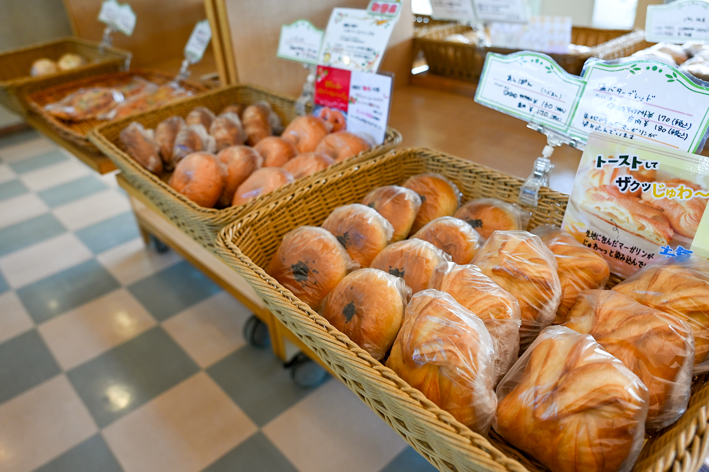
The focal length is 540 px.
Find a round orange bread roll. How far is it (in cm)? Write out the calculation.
Location: (368, 309)
Endpoints: (354, 272), (383, 358)
Size in pixels = √((383 − 354)² + (358 − 272)²) = 91 px
Actual size ≈ 8.8 cm
Distance from the camera = focal length × actual size / size in pixels = 540 × 8.8 / 91 = 52.2 cm
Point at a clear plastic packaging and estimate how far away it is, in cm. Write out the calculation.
Location: (447, 358)
Endpoints: (413, 295), (487, 430)
Size in pixels = √((487 − 413)² + (430 − 295)²) = 154 px
Actual size ≈ 12.9 cm
Distance from the camera = focal length × actual size / size in pixels = 540 × 12.9 / 154 = 45.2 cm
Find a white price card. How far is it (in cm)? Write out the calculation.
Location: (300, 42)
Endpoints: (278, 42), (322, 42)
Size in pixels = 322 − 278 = 44 px
Actual size ≈ 7.3 cm
Distance from the camera = focal length × actual size / size in pixels = 540 × 7.3 / 44 = 89.6 cm
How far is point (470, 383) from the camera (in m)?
0.440
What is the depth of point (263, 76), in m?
1.050
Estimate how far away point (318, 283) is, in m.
0.581
